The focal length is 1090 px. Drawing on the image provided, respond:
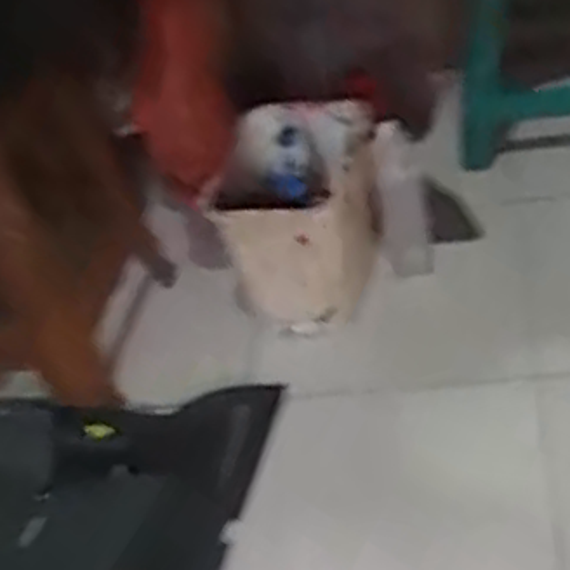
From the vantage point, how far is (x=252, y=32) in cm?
164.8

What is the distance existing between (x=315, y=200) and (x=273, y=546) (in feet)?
1.531

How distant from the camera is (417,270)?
4.843 feet

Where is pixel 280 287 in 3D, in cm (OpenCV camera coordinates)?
(-0.5, 0.4, 143.4)

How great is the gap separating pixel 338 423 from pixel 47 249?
1.429 ft

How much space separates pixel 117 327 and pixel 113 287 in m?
0.057

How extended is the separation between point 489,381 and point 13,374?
611 millimetres

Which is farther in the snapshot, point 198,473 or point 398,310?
point 398,310

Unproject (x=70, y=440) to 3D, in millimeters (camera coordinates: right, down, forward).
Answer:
(-279, 203, 1428)

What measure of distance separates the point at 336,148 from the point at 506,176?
28.5cm

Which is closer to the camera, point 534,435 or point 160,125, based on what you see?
point 534,435

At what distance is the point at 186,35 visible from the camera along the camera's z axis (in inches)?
59.65

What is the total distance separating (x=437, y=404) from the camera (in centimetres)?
136.0

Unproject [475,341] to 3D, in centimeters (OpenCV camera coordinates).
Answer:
(25.1, 7.4, 142.6)

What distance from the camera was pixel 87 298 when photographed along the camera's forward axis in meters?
1.513

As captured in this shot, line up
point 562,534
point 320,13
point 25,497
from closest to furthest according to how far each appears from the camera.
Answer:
point 562,534, point 25,497, point 320,13

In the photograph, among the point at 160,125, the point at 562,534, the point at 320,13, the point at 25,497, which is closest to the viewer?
the point at 562,534

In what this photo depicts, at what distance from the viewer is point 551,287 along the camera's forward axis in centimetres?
144.4

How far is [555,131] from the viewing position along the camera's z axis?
164.1cm

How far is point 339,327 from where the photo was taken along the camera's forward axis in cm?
148.7

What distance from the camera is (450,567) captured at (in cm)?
118.6

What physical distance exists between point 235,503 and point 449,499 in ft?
0.853

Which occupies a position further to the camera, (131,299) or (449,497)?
(131,299)
